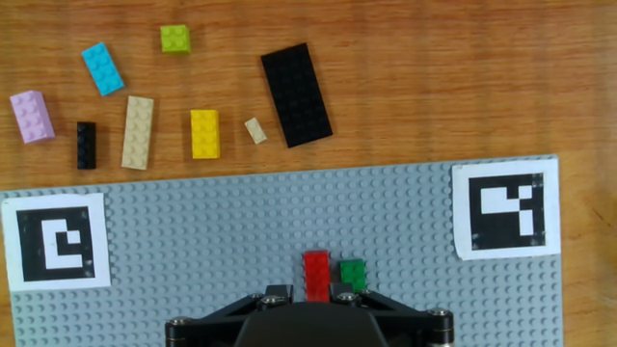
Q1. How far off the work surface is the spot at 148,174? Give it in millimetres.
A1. 0 millimetres

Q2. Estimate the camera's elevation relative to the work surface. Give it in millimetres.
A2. 300 millimetres

